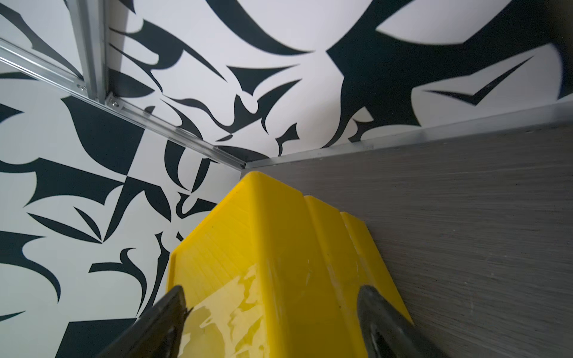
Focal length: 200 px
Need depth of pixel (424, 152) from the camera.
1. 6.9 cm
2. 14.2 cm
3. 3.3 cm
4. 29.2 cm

4

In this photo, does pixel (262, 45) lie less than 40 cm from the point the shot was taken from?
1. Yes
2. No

1

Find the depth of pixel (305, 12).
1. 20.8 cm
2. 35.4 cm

1

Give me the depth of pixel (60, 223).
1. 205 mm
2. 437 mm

2

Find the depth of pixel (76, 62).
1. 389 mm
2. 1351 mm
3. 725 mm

1

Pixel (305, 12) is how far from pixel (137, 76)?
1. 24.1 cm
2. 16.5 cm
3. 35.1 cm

3

